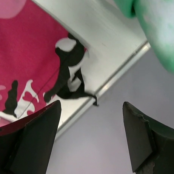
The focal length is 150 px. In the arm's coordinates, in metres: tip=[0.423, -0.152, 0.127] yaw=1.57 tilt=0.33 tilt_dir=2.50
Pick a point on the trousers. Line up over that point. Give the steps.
Trousers: at (21, 49)
Where the gripper would land: (79, 57)
Offset right in the picture ≈ -0.083 m
Offset up in the picture ≈ 0.018 m
Picture right, in the arm's axes = (cos(yaw), sin(yaw)) = (cos(1.57), sin(1.57)) = (0.001, 1.000)
Picture up, in the arm's axes = (-sin(yaw), cos(yaw)) = (-1.000, 0.001)
Move = offset right * picture right + offset up * picture up = -0.083 * (0.001, 1.000) + 0.018 * (-1.000, 0.001) = (-0.018, -0.083) m
Target = tip + move = (0.423, -0.152) + (-0.018, -0.083) = (0.405, -0.235) m
Distance to move = sqrt((-0.018)^2 + (-0.083)^2) = 0.085 m
Lined up already (within 0.02 m)? 0.085 >= 0.02, so no
